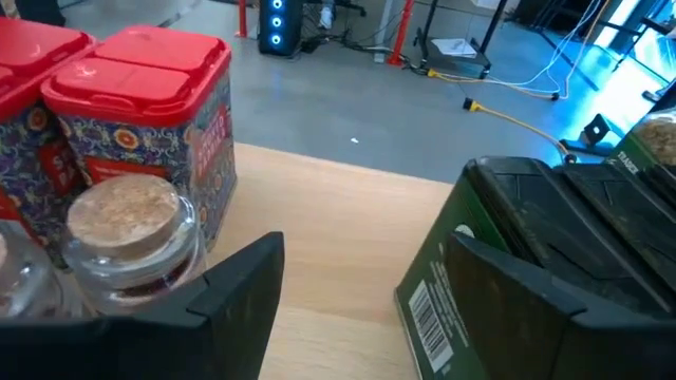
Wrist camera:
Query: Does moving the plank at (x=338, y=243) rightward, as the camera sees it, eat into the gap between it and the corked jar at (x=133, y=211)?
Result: no
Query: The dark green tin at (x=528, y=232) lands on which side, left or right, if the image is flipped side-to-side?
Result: left
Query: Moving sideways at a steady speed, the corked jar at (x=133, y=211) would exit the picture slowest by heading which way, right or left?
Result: right
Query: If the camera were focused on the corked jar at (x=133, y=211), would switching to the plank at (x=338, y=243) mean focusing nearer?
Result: no
